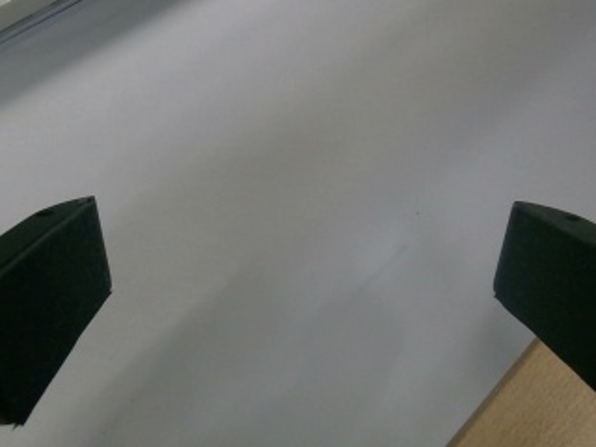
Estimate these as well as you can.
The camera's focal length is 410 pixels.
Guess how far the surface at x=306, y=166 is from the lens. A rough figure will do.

about 153 millimeters

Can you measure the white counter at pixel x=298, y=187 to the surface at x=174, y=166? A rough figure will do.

about 49 millimeters

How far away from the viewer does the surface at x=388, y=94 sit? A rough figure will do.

about 170 millimeters

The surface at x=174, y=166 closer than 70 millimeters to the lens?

no

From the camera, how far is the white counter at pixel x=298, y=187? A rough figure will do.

about 148 millimeters

